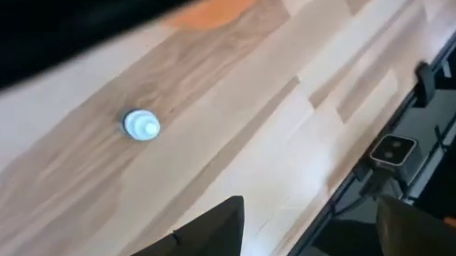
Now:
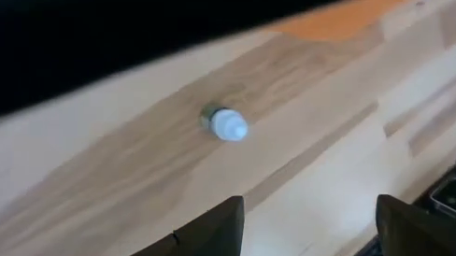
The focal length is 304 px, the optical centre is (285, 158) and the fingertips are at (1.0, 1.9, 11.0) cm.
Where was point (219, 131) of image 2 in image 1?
[132, 133]
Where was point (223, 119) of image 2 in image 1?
[133, 120]
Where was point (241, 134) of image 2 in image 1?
[153, 131]
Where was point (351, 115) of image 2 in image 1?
[273, 94]
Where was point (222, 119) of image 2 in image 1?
[133, 120]
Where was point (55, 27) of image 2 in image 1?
out of view
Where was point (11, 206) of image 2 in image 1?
out of view
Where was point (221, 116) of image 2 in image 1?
[132, 118]
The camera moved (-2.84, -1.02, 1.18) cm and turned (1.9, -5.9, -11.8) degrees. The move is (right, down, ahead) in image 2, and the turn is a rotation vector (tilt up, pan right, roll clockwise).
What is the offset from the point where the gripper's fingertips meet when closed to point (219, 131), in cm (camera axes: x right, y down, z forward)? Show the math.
In image 1: (132, 133)
Lens distortion: small
With the camera's turn undone = (132, 133) rotated by (-1.9, 5.9, 11.8) degrees = (176, 118)
Parallax in x = 176 - 219 = -43 px
Pixels from centre = 176 - 285 = -109 px
Depth = (focal length * move right - pixels from centre * move ahead) / parallax = (304 * (-2.84) - (-109) * 1.18) / (-43) = (-863.36 - (-128.62)) / (-43) = -734.74 / (-43) = 17.1 cm
Right of the camera = (x - centre x) * depth / focal length = (219 - 285) * 17.1 / 304 = -3.7 cm
Down from the camera = (y - centre y) * depth / focal length = (131 - 158) * 17.1 / 304 = -1.5 cm
Offset = (right, down, depth) - fingertips = (-3.7, -1.5, 17.1) - (1.0, 1.9, 11.0) = (-4.7, -3.4, 6.1) cm
Would the fingertips close on that exact spot? no
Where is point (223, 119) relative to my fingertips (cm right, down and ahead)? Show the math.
In image 1: (133, 120)
Lens distortion: small
With the camera's turn undone = (133, 120) rotated by (-1.9, 5.9, 11.8) degrees = (180, 106)
Parallax in x = 180 - 223 = -43 px
Pixels from centre = 180 - 285 = -105 px
Depth = (focal length * move right - pixels from centre * move ahead) / parallax = (304 * (-2.84) - (-105) * 1.18) / (-43) = (-863.36 - (-123.9)) / (-43) = -739.46 / (-43) = 17.2 cm
Right of the camera = (x - centre x) * depth / focal length = (223 - 285) * 17.2 / 304 = -3.5 cm
Down from the camera = (y - centre y) * depth / focal length = (119 - 158) * 17.2 / 304 = -2.2 cm
Offset = (right, down, depth) - fingertips = (-3.5, -2.2, 17.2) - (1.0, 1.9, 11.0) = (-4.5, -4.1, 6.2) cm
Would the fingertips close on that exact spot? no
